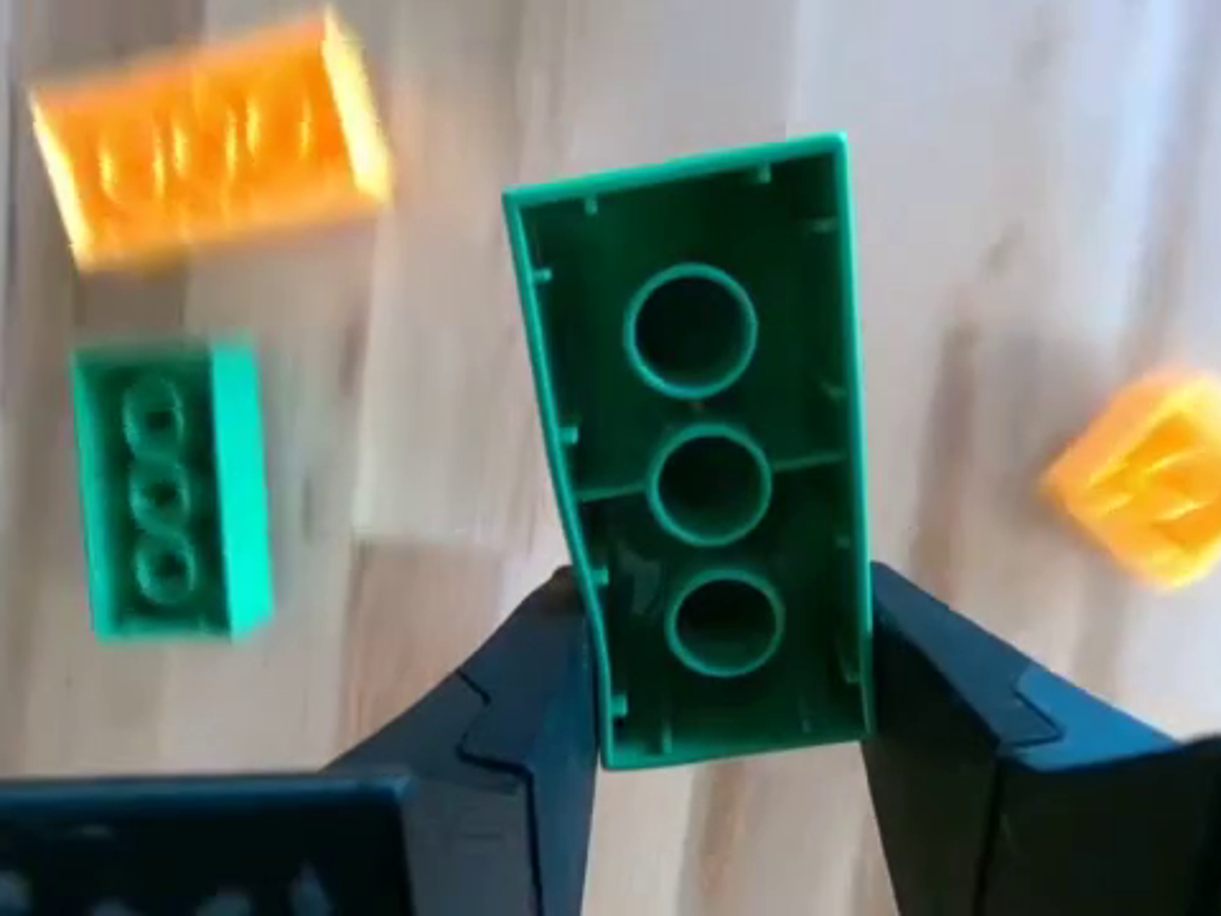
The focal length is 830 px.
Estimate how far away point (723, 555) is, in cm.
8.8
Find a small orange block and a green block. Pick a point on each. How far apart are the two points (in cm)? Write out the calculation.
Small orange block: pixel (212, 143), depth ≈ 17.0 cm
Green block: pixel (682, 255), depth ≈ 8.1 cm
Gap in the image plane ≈ 10.4 cm
Depth gap = 17.0 - 8.1 = 8.9 cm
Straight-line distance = √(gap in the image plane² + depth gap²) = √(10.4² + 8.9²) = 13.7 cm
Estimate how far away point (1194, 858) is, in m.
0.04
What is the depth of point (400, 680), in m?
0.20
